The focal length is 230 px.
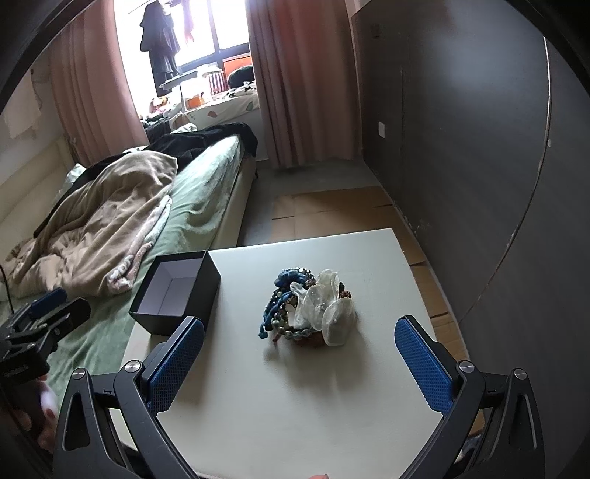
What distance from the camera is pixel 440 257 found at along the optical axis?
753 mm

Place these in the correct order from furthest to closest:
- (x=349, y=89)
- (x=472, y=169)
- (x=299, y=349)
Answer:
1. (x=349, y=89)
2. (x=472, y=169)
3. (x=299, y=349)

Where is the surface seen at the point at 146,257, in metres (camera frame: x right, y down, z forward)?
(-0.341, 0.008, 0.432)

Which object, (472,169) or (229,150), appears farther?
(229,150)

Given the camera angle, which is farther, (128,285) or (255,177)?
(255,177)

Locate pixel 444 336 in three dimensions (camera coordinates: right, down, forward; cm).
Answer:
(49.7, 28.3, 61.7)

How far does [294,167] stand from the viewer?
1.70m

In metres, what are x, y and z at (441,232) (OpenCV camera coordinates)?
(0.538, -0.078, 0.723)

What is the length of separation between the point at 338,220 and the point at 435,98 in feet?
2.49

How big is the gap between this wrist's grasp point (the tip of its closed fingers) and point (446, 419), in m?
0.10

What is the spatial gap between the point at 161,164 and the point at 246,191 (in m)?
0.60

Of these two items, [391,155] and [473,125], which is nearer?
[473,125]

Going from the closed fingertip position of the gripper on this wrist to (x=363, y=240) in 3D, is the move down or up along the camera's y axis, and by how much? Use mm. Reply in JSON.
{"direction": "up", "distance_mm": 58}

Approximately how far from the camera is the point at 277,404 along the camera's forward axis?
20.6cm

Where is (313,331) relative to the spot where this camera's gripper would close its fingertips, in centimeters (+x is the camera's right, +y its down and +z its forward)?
(1.7, 4.9, 11.0)

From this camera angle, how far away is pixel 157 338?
0.909 feet

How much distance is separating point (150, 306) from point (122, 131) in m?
1.90

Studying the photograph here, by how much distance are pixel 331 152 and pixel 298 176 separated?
12.51 inches

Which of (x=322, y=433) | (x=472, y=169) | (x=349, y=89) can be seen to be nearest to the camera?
(x=322, y=433)

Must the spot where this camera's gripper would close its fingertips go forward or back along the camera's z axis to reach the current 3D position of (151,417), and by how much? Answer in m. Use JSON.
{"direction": "back", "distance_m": 0.088}

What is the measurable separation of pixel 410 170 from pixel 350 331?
91.1cm

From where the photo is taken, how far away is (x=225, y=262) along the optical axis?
1.243 ft

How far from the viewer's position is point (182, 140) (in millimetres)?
985

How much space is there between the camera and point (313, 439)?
0.17 metres

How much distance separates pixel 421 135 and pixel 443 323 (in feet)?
2.36

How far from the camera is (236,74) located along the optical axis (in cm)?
132.7

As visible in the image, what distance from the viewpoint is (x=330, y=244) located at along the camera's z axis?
0.37m
